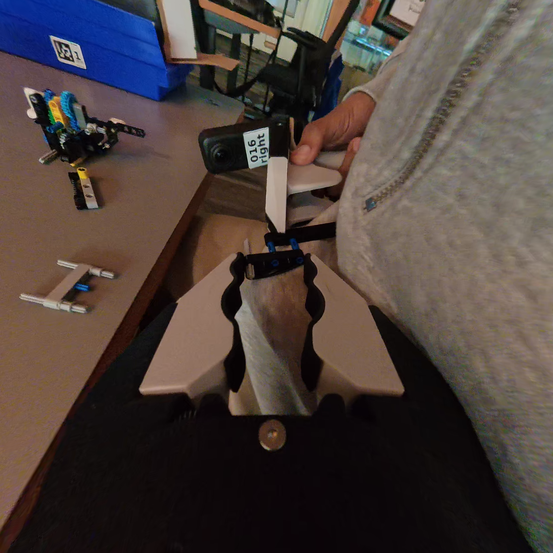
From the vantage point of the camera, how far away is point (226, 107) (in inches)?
19.72

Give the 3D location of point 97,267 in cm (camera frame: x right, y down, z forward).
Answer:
(-13.6, -0.7, 17.7)

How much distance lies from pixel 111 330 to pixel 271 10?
179.7cm

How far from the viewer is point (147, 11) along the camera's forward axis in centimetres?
36.2

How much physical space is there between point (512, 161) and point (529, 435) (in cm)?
6.6

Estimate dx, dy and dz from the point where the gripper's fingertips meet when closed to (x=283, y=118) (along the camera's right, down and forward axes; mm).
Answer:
(6, -118, 42)

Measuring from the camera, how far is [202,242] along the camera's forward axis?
287 millimetres

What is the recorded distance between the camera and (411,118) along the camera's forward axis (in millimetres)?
97

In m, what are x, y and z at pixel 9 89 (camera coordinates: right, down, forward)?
(-0.356, -0.250, 0.310)

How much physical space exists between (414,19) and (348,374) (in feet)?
2.36

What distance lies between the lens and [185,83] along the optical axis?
1.724ft

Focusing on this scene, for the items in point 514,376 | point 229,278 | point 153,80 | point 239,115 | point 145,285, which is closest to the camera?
point 514,376

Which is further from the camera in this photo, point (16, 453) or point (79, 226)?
point (79, 226)

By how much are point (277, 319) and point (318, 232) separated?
6.7 centimetres

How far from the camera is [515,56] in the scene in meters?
0.06

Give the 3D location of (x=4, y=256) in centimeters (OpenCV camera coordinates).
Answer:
(-19.8, -1.4, 16.9)

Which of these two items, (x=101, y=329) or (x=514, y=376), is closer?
(x=514, y=376)

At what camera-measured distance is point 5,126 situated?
25.9 centimetres

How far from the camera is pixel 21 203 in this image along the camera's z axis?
0.662 ft

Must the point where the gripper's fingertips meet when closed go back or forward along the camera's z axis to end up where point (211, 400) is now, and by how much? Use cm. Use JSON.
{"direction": "back", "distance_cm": 9.3}

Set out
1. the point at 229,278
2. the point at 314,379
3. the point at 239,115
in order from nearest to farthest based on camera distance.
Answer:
the point at 314,379 < the point at 229,278 < the point at 239,115

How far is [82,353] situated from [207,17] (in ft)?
5.82

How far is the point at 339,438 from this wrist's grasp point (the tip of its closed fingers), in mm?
115

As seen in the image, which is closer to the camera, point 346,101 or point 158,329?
point 158,329

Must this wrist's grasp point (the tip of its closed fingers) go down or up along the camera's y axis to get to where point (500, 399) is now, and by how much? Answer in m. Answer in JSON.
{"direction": "down", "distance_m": 0.044}

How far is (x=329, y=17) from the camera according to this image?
1.97m

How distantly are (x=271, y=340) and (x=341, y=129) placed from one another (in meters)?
0.19
